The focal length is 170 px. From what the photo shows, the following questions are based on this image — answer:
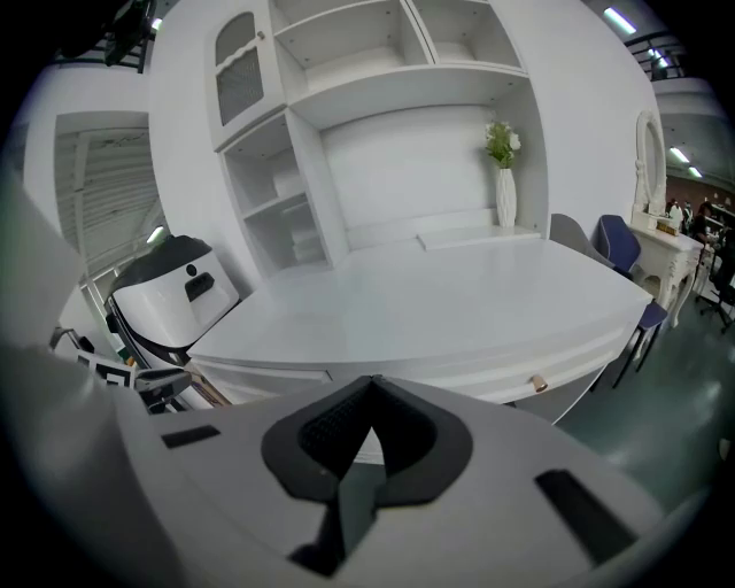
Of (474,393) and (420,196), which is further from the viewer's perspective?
(420,196)

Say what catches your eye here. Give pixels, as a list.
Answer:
- knob (536, 383)

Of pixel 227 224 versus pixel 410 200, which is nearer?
pixel 410 200

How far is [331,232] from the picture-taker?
1.757ft

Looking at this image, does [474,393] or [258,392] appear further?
[258,392]

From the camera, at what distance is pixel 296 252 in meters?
0.76

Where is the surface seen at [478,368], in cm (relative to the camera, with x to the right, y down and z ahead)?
(13.1, 9.2, 18.5)

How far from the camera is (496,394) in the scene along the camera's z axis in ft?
0.70

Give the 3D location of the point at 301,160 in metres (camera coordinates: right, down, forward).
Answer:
(-0.188, -0.356, 0.378)

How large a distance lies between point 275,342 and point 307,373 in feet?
0.29

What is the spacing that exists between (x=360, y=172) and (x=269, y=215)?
39.1cm

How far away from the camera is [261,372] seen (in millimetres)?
226

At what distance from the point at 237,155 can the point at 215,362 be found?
0.65m

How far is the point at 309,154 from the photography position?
0.42 meters

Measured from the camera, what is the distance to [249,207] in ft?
1.64

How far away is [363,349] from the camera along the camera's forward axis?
0.21 meters

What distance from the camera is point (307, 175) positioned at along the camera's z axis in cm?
40.6

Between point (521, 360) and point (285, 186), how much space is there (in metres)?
0.90
